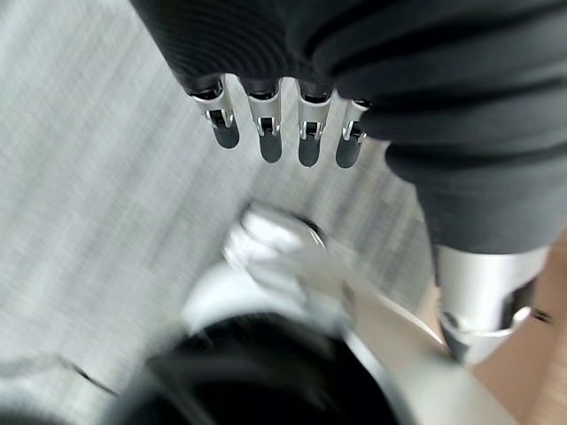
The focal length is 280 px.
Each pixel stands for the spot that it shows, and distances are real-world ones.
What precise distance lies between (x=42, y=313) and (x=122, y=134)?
403mm

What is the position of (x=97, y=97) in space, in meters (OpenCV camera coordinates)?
(-0.401, -0.273, 0.590)

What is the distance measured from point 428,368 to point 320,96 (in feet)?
0.422

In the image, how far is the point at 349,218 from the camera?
0.659m

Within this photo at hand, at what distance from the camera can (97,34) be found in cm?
59.3

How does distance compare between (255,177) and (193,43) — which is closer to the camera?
(193,43)

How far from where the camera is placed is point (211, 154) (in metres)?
0.621

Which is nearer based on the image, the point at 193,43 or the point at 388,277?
the point at 193,43

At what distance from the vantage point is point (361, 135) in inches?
6.31

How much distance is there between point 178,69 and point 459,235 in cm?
9.2

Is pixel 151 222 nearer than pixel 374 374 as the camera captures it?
No

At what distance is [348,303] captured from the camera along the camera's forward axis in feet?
0.397

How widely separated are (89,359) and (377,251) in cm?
66.7

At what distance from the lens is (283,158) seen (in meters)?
0.643

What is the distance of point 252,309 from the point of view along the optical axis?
6.34 inches

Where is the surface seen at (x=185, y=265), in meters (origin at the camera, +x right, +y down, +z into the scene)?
(-0.224, 0.083, 0.606)

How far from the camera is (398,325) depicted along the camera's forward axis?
0.347 feet

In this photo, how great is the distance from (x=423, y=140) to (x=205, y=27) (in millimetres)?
57

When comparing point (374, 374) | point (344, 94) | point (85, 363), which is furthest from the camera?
point (85, 363)

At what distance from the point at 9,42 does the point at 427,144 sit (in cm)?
87.5

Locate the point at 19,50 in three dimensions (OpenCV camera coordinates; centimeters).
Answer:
(-55.6, -36.7, 57.0)

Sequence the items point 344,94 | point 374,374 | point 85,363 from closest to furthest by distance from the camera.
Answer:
point 344,94
point 374,374
point 85,363

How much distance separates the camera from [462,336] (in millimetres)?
71
